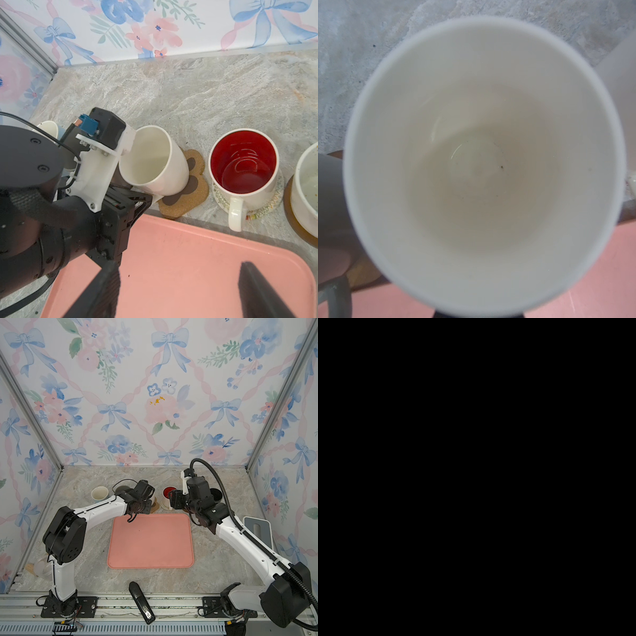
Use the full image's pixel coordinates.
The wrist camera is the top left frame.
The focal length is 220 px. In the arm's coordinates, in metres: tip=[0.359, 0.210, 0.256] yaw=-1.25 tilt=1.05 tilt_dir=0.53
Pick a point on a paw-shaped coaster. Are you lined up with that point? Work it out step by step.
Paw-shaped coaster: pixel (195, 186)
Where the gripper would land if lowered straight down: (238, 285)
Offset right in the picture ≈ -0.049 m
Offset up in the picture ≈ 0.133 m
Picture right, in the arm's axes = (cos(yaw), sin(yaw)) = (cos(-1.25), sin(-1.25)) = (0.315, -0.949)
Picture up, in the arm's axes = (-sin(yaw), cos(yaw)) = (0.949, 0.315)
Move = offset right × picture right + offset up × picture up = -0.049 × (0.315, -0.949) + 0.133 × (0.949, 0.315) = (0.111, 0.088) m
Goal = tip + move = (0.359, 0.210) + (0.111, 0.088) = (0.470, 0.298) m
Length of the move = √(0.111² + 0.088²) = 0.142 m
Lined up (within 0.02 m)? 0.142 ≥ 0.02, so no
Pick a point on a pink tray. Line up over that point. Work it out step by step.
Pink tray: pixel (220, 241)
Where the gripper would land if lowered straight down: (238, 285)
Offset right in the picture ≈ -0.017 m
Offset up in the picture ≈ 0.052 m
Picture right, in the arm's axes = (cos(yaw), sin(yaw)) = (cos(-1.25), sin(-1.25)) = (0.315, -0.949)
Picture up, in the arm's axes = (-sin(yaw), cos(yaw)) = (0.949, 0.315)
Move = offset right × picture right + offset up × picture up = -0.017 × (0.315, -0.949) + 0.052 × (0.949, 0.315) = (0.044, 0.033) m
Goal = tip + move = (0.359, 0.210) + (0.044, 0.033) = (0.403, 0.243) m
Length of the move = √(0.044² + 0.033²) = 0.055 m
Lined up to begin with (within 0.02 m)? 0.055 ≥ 0.02, so no
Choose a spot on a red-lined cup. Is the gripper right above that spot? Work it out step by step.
Red-lined cup: pixel (242, 162)
Where the gripper would land if lowered straight down: (238, 285)
Offset right in the picture ≈ 0.032 m
Offset up in the picture ≈ 0.150 m
Picture right, in the arm's axes = (cos(yaw), sin(yaw)) = (cos(-1.25), sin(-1.25)) = (0.315, -0.949)
Picture up, in the arm's axes = (-sin(yaw), cos(yaw)) = (0.949, 0.315)
Move = offset right × picture right + offset up × picture up = 0.032 × (0.315, -0.949) + 0.150 × (0.949, 0.315) = (0.152, 0.017) m
Goal = tip + move = (0.359, 0.210) + (0.152, 0.017) = (0.511, 0.227) m
Length of the move = √(0.152² + 0.017²) = 0.153 m
Lined up (within 0.02 m)? 0.153 ≥ 0.02, so no
